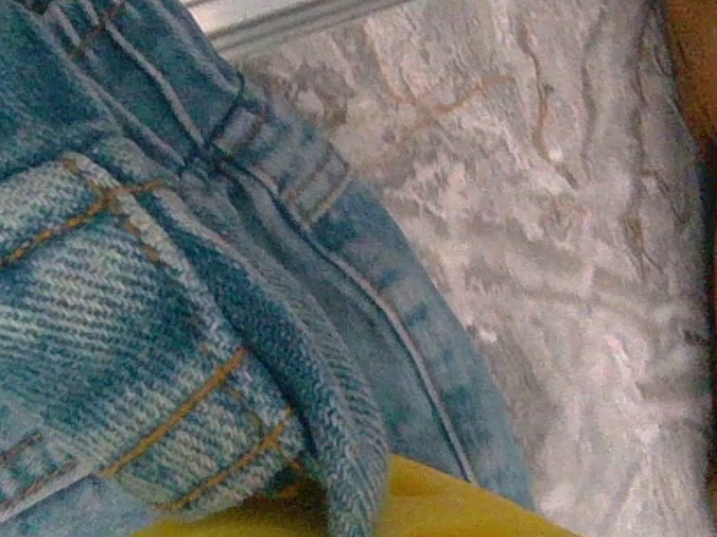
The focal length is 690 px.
Prompt: Not the pixel distance, the real one: how far is point <476, 303> from point <582, 349>?
a: 1.9 in
b: 0.9 in
c: 8.4 in
d: 4.0 in
Response: a

Prompt: Not the pixel distance, the real one: how far is point <115, 425> from point <275, 358>?
Response: 0.7 in

Prompt: Not the pixel distance, the real one: how far is point <354, 442> from point <606, 147>?
a: 7.6 in
b: 5.0 in
c: 11.5 in
Response: a

Prompt: From where this photo was taken, how far away is point <606, 147>?
a: 19.8 in
b: 9.2 in
Response: b

Prompt: I need to know which is nearer the camera, point <582, 349> or point <354, 442>.
a: point <354, 442>
b: point <582, 349>
Response: a

Prompt: Which of the two, point <476, 303> or point <483, 499>, is further from the camera?
a: point <483, 499>
b: point <476, 303>
Response: b

Prompt: From where this photo was taken, how far away is point <275, 358>?
a: 2.8 in
b: 0.9 in
c: 1.5 in
Response: a

